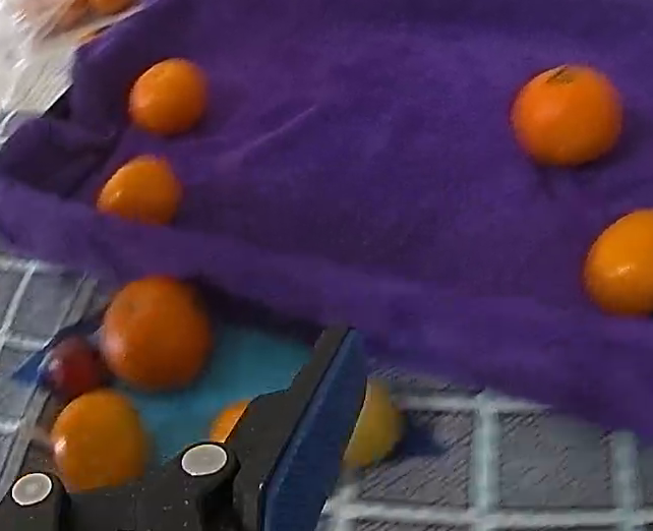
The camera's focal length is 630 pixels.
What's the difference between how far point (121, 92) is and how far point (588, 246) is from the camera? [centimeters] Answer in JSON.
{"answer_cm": 10.8}
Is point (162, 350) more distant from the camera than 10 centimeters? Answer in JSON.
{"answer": true}
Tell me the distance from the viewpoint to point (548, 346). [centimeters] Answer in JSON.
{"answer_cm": 16.9}
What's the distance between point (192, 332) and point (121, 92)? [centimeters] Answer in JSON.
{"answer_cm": 16.8}
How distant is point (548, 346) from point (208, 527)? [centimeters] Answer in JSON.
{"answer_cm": 12.4}
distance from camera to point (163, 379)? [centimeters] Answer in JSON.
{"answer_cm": 21.2}
